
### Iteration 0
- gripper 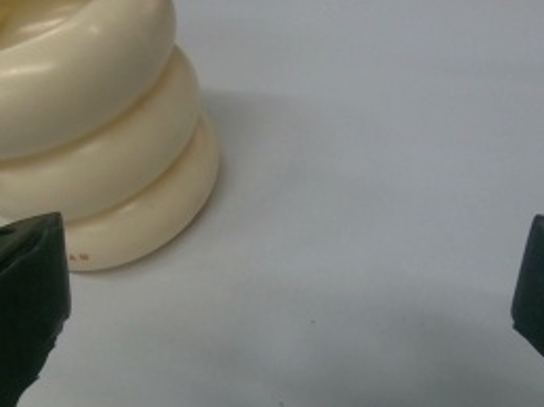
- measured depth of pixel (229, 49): 29.7 centimetres
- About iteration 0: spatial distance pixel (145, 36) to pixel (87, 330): 11.4 centimetres

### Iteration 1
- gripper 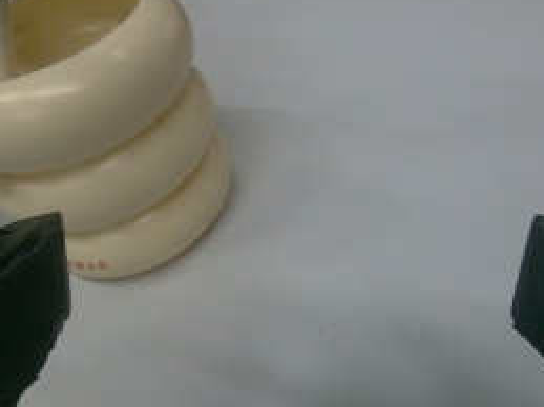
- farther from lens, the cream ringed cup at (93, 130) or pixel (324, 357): pixel (324, 357)
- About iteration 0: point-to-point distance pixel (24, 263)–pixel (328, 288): 12.1 centimetres
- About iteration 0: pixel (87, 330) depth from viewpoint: 17.6 centimetres
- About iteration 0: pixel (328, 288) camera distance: 17.2 centimetres
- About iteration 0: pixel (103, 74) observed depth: 13.4 centimetres
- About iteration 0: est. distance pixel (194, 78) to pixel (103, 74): 5.1 centimetres
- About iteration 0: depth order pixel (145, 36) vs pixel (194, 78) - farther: pixel (194, 78)
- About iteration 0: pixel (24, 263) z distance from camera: 7.0 centimetres
